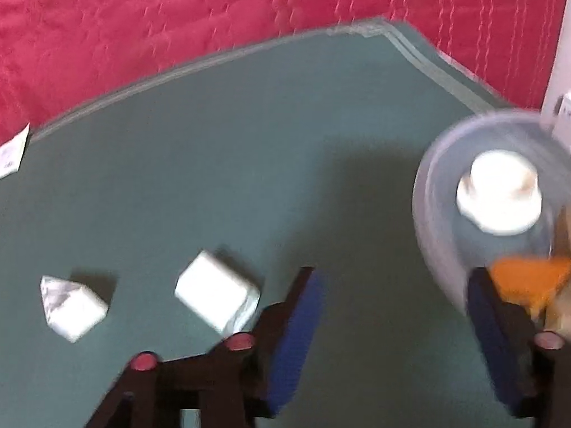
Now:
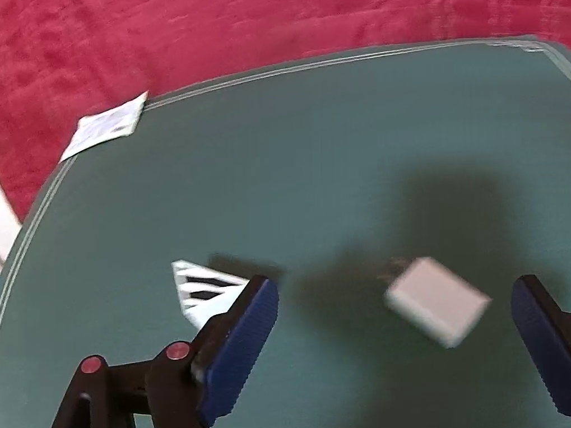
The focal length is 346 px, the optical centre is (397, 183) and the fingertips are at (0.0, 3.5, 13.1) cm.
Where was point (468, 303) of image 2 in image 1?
[237, 293]
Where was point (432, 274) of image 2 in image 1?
[205, 270]
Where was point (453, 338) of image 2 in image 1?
[221, 325]
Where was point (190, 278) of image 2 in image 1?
[48, 290]
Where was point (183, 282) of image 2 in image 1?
[48, 296]
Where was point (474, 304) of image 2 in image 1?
[241, 293]
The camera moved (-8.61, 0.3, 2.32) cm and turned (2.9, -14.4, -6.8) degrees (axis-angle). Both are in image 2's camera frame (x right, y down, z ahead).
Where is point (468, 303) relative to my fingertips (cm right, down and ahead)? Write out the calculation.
In image 1: (237, 293)
Lens distortion: too large to triangulate
Estimated depth ≈ 16.2 cm
Right of the camera ≈ 3.5 cm
Down from the camera ≈ 6.0 cm
Offset = (right, down, depth) − fingertips = (3.5, 6.0, 16.2) − (0.0, 3.5, 13.1) = (3.5, 2.5, 3.1) cm
Between the fingers? no
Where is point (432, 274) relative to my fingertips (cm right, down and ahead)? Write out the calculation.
In image 1: (205, 270)
Lens distortion: too large to triangulate
Estimated depth ≈ 17.3 cm
Right of the camera ≈ 1.8 cm
Down from the camera ≈ 4.7 cm
Offset = (right, down, depth) − fingertips = (1.8, 4.7, 17.3) − (0.0, 3.5, 13.1) = (1.8, 1.2, 4.2) cm
Between the fingers? no
